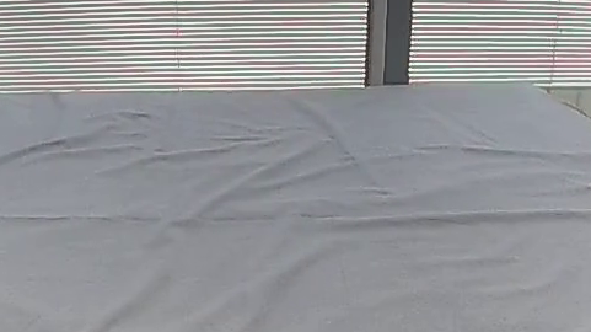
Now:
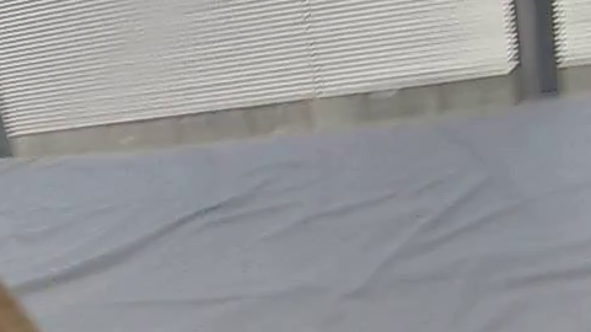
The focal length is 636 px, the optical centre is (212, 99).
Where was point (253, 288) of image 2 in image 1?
[84, 216]
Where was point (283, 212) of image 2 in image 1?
[123, 159]
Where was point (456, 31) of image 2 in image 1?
[312, 41]
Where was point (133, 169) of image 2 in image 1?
out of view
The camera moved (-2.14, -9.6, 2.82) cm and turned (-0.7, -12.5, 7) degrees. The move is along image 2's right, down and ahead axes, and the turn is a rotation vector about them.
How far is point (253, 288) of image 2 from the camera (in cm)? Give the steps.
Match in image 1: (84, 216)
Lens distortion: small
Without the rotation = (84, 216) rotated by (0.7, 12.5, -7) degrees = (239, 212)
Parallax in y = 212 − 288 = -76 px
Pixels from centre = 212 − 99 = 113 px
Depth = (focal length × move down − pixels from centre × move ahead) / parallax = (636 × (-9.6) − 113 × 2.82) / (-76) = (-6105.6 − 318.66) / (-76) = -6424.26 / (-76) = 84.5 cm
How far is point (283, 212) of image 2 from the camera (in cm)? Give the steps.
Match in image 1: (123, 159)
Lens distortion: small
Without the rotation = (123, 159) rotated by (0.7, 12.5, -7) degrees = (270, 153)
Parallax in y = 153 − 212 = -59 px
Pixels from centre = 153 − 99 = 54 px
Depth = (focal length × move down − pixels from centre × move ahead) / parallax = (636 × (-9.6) − 54 × 2.82) / (-59) = (-6105.6 − 152.28) / (-59) = -6257.88 / (-59) = 106.1 cm
